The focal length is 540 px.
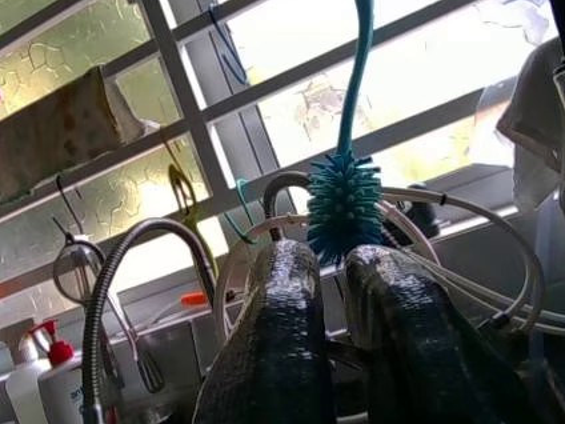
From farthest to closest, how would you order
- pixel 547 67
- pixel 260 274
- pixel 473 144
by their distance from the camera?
pixel 473 144 > pixel 547 67 > pixel 260 274

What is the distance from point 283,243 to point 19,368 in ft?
2.32

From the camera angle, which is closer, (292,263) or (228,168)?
(292,263)

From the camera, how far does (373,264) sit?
8.9cm

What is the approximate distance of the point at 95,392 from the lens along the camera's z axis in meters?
0.44

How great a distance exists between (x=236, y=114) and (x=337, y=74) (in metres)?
0.14

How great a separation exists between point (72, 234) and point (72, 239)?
0.05 metres

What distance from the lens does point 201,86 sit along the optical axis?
0.68 meters

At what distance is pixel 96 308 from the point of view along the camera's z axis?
0.47 m

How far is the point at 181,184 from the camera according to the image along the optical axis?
2.179 feet

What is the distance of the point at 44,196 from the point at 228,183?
0.28 metres

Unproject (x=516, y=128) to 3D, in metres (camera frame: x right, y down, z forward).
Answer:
(0.185, -0.066, 0.421)

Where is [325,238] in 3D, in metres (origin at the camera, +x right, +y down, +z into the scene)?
(0.032, 0.020, 0.401)

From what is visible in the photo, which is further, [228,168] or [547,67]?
[228,168]

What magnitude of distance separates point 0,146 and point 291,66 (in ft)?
1.40

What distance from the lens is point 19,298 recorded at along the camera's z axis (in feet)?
2.53

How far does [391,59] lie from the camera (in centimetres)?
60.7

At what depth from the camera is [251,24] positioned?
0.66 m

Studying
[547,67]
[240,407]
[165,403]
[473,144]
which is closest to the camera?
[240,407]

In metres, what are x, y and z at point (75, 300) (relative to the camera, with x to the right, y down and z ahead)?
(-0.269, 0.115, 0.677)

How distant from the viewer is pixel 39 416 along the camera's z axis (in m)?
0.67

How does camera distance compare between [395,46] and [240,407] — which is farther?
[395,46]

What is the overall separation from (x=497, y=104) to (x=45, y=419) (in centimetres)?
63.2
